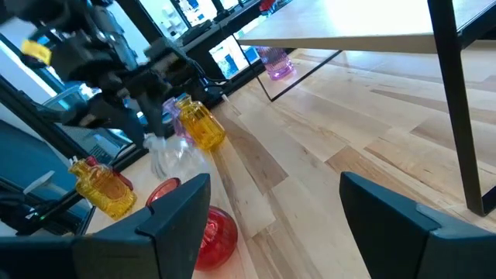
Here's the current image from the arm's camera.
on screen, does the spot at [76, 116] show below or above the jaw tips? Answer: In the picture, the spot at [76, 116] is above the jaw tips.
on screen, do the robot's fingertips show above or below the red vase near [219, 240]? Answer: The robot's fingertips appear above the red vase near [219, 240] in the image.
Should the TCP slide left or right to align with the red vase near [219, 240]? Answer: The red vase near [219, 240]? left.
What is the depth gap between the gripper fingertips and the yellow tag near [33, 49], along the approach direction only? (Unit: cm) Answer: 19.8 cm from the fingertips.
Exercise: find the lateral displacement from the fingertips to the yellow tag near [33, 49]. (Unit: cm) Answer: It's 25.5 cm to the left.
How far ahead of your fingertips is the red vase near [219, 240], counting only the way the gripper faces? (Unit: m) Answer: 0.116 m from the fingertips.
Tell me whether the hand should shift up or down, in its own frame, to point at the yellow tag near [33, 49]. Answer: Shift up.
